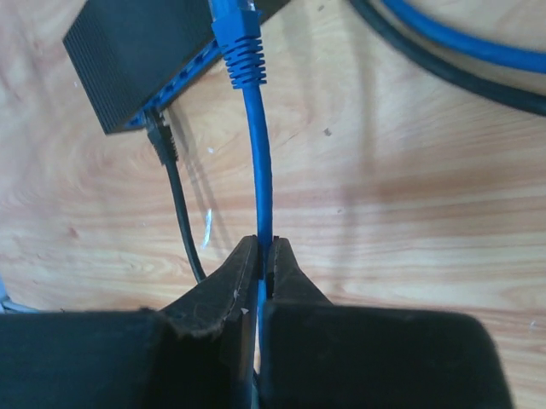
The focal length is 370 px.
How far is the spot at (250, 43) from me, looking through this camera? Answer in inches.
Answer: roughly 4.4in
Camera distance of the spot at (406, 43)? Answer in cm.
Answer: roughly 13.4cm
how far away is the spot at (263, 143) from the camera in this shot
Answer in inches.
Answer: roughly 4.7in
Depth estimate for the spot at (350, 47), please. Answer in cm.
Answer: roughly 15.0cm
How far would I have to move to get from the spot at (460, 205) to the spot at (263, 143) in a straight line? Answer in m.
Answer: roughly 0.084m
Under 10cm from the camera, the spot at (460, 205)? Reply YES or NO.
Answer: NO
